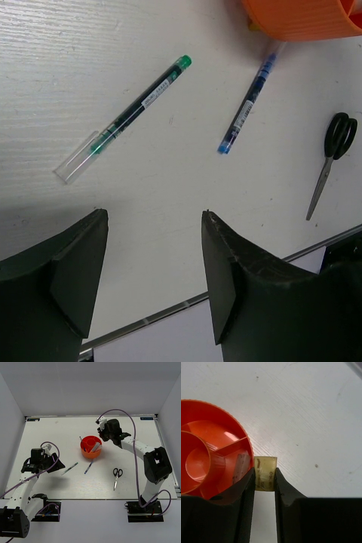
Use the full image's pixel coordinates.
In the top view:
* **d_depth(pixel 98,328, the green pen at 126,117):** 4.4 centimeters
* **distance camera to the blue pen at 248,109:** 30.0 centimeters
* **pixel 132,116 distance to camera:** 22.9 centimeters
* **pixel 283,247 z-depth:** 42.8 centimeters
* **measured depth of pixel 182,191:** 28.7 centimeters
